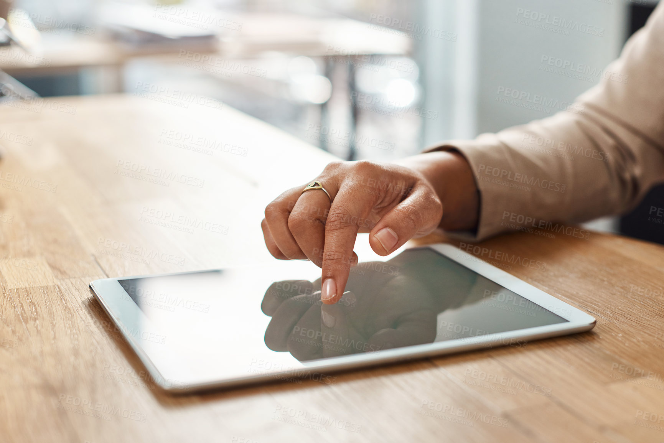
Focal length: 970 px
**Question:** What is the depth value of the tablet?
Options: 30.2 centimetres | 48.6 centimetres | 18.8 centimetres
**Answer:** 48.6 centimetres

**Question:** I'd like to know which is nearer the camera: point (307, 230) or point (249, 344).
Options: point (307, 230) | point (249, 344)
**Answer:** point (249, 344)

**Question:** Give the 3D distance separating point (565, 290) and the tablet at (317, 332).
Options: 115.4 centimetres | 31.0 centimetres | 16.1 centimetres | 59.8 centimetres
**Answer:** 16.1 centimetres

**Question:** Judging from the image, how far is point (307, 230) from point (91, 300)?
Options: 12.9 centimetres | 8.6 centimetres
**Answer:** 12.9 centimetres

